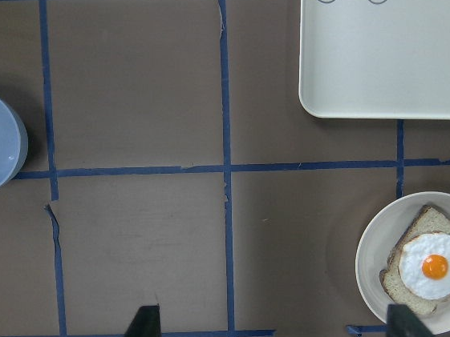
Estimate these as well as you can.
Input: How much farther forward along the approach axis is the plate at x=386, y=228 than the fingertips?
[A] 19.5cm [B] 35.7cm
Output: [B]
Input: How far forward along the approach axis does the bread at x=430, y=220 sit relative to the gripper's fingertips?
[A] 34.3cm [B] 7.0cm [C] 11.9cm [D] 20.2cm
Output: [A]
Input: does the gripper need to shift right to line up with the plate at x=386, y=228
[A] No [B] Yes
Output: [B]
Input: left or right for the bread at x=430, y=220
[A] left [B] right
Output: [B]
